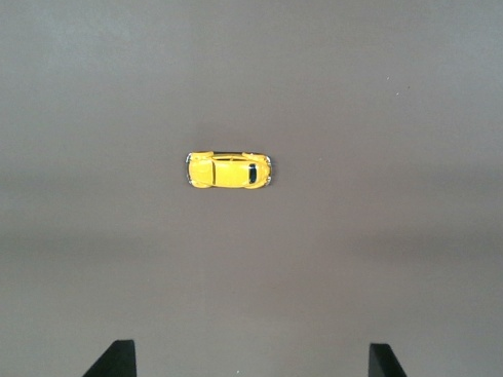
Please give the three-axis offset from the jaws to the yellow beetle car. Use metres. Answer: Looks like 0.057 meters left, 0.067 meters up and 0.347 meters forward.
